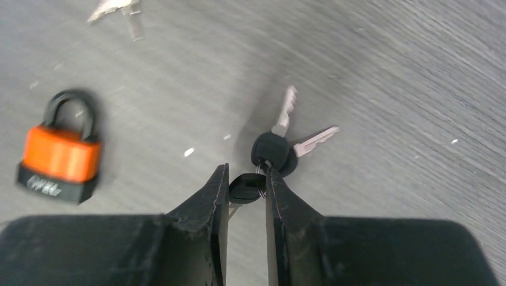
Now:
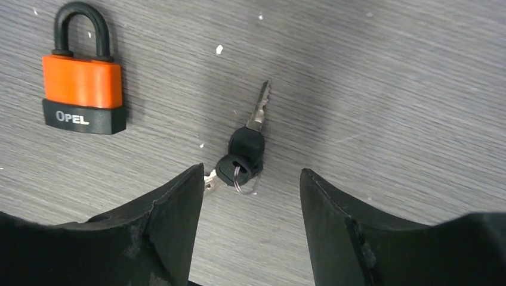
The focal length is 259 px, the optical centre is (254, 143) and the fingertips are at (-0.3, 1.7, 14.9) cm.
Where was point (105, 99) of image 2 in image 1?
[79, 172]
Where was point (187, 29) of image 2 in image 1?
[166, 130]
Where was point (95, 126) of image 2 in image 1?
[63, 196]
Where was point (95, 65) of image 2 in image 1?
[77, 147]
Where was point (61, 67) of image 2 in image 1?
[46, 142]
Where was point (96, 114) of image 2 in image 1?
[68, 185]
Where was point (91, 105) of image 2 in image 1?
[65, 176]
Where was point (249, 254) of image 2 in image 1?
out of view
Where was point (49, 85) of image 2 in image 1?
[29, 152]
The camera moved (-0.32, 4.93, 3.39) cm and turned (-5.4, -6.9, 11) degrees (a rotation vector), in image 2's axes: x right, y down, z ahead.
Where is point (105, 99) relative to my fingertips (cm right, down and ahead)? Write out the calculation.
Same point in image 1: (79, 172)
Lens distortion: small
Corrected for the turn = (79, 172) rotated by (5.4, 6.9, -11) degrees = (128, 174)
Disparity in y = 174 - 99 = 75 px
Pixels from centre = 174 - 143 = 31 px
Depth = (focal length · move down - pixels from centre · move ahead) / disparity = (259 · 4.93 - 31 · 3.39) / 75 = (1276.87 - 105.09) / 75 = 1171.78 / 75 = 15.6 cm
Right of the camera = (x - centre x) · depth / focal length = (105 - 254) · 15.6 / 259 = -9.0 cm
Down from the camera = (y - centre y) · depth / focal length = (99 - 143) · 15.6 / 259 = -2.7 cm
Offset = (right, down, depth) - fingertips = (-9.0, -2.7, 15.6) - (-0.3, 1.7, 14.9) = (-8.7, -4.4, 0.7) cm
Between the fingers? no
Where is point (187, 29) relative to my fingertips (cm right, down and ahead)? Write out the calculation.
Same point in image 1: (166, 130)
Lens distortion: small
Corrected for the turn = (166, 130) rotated by (5.4, 6.9, -11) degrees = (196, 120)
Disparity in y = 120 - 29 = 91 px
Pixels from centre = 120 - 143 = -23 px
Depth = (focal length · move down - pixels from centre · move ahead) / disparity = (259 · 4.93 - (-23) · 3.39) / 91 = (1276.87 - (-77.97)) / 91 = 1354.84 / 91 = 14.9 cm
Right of the camera = (x - centre x) · depth / focal length = (187 - 254) · 14.9 / 259 = -3.9 cm
Down from the camera = (y - centre y) · depth / focal length = (29 - 143) · 14.9 / 259 = -6.6 cm
Offset = (right, down, depth) - fingertips = (-3.9, -6.6, 14.9) - (-0.3, 1.7, 14.9) = (-3.6, -8.3, 0.0) cm
Between the fingers? no
